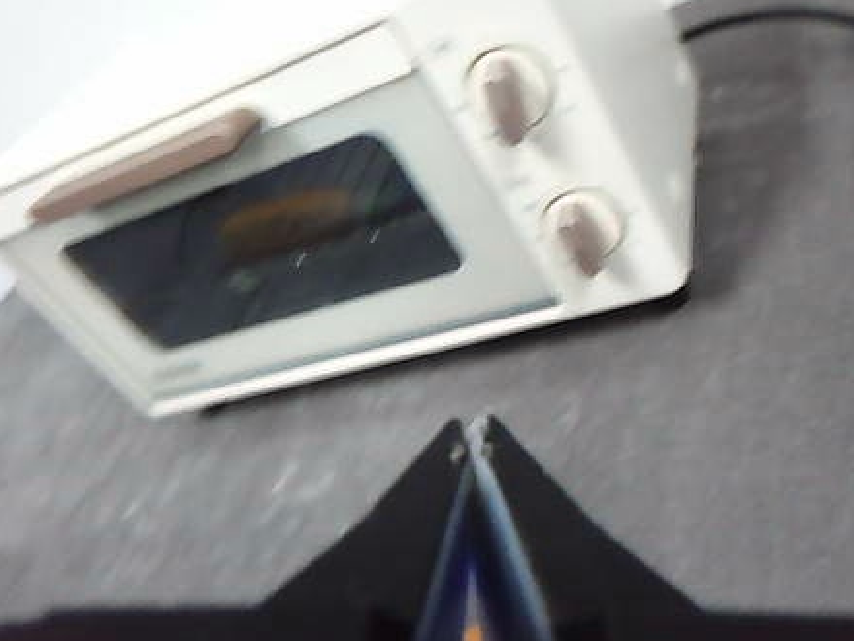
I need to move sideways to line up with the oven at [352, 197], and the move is 5.7 centimetres to the left.
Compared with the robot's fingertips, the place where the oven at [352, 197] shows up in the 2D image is higher.
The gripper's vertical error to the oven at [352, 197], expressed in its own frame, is 4.5 centimetres down.
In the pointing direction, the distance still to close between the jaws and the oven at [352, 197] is 28.5 centimetres.
